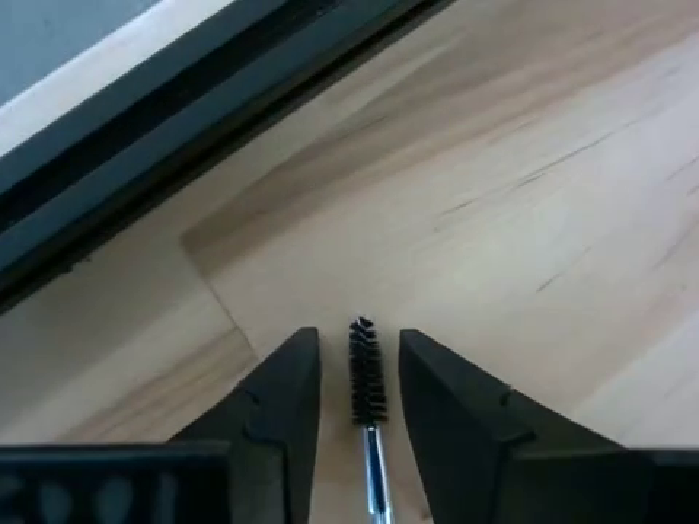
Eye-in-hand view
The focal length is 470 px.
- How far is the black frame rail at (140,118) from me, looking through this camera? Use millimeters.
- ~89 millimetres.
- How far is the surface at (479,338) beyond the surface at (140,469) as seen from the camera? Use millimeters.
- ~71 millimetres.
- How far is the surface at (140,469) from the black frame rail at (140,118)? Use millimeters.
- ~74 millimetres.
